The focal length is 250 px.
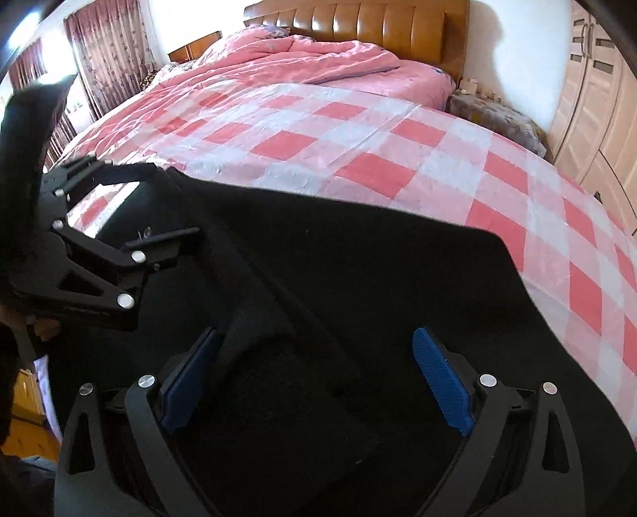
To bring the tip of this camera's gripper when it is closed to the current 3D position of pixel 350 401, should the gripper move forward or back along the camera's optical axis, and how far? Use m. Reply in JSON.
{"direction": "back", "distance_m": 0.036}

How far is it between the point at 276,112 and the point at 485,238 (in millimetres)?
314

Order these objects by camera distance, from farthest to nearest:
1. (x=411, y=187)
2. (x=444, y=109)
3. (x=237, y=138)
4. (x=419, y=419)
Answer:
(x=444, y=109) > (x=237, y=138) > (x=411, y=187) > (x=419, y=419)

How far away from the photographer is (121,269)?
0.284 feet

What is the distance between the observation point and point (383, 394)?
95 millimetres

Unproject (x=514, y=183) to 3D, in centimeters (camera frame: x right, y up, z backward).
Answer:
(19.9, 8.2, -18.5)

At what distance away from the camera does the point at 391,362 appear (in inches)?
4.01

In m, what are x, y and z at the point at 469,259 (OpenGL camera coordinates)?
(0.079, 0.002, -0.114)

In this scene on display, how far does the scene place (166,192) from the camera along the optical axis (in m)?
0.158

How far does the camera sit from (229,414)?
0.281ft

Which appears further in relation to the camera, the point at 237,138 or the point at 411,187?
the point at 237,138

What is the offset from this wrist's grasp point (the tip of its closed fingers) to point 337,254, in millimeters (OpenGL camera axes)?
(8, 41, -2)

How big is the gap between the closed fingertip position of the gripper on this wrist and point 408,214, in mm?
80

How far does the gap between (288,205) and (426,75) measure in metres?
1.124

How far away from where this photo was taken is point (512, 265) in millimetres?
107

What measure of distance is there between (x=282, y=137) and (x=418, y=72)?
1.024m

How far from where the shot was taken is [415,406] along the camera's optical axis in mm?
89

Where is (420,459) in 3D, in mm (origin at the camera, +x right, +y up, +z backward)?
(43, -85, -74)

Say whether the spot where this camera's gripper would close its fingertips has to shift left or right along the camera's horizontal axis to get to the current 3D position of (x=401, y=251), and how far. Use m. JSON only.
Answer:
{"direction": "right", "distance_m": 0.041}

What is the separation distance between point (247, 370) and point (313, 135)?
0.243 metres

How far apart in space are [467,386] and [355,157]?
20.8cm

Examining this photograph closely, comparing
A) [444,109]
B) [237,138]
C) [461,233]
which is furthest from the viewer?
[444,109]

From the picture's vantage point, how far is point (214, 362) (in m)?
0.093

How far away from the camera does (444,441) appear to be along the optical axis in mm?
77

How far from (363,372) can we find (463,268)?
2.88 inches

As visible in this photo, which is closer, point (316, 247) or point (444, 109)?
point (316, 247)

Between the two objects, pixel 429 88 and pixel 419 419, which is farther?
pixel 429 88
